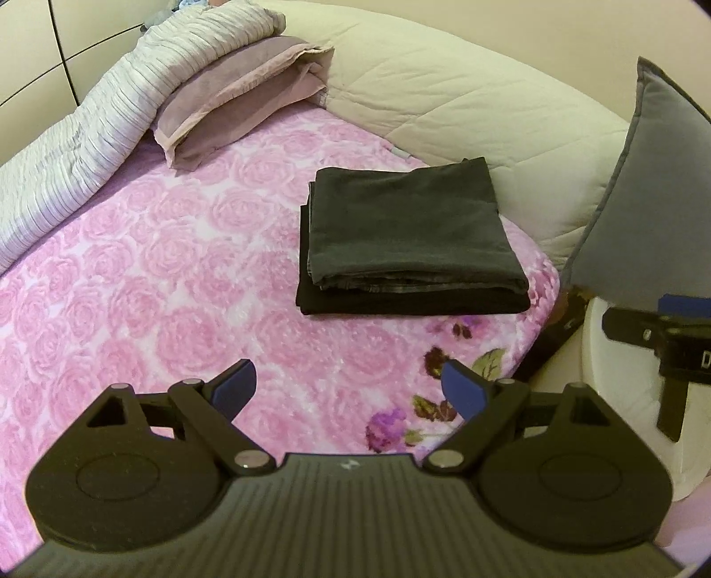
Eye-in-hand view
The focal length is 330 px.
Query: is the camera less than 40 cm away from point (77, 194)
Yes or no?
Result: no
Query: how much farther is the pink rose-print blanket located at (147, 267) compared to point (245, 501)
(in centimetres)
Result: 40.8 cm
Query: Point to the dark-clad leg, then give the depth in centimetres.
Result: not in this picture
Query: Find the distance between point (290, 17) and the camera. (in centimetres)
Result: 70.4 cm
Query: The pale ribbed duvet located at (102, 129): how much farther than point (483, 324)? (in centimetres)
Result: 9.8 cm
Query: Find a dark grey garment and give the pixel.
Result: (408, 230)
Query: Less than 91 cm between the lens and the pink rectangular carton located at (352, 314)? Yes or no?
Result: pink rectangular carton not visible
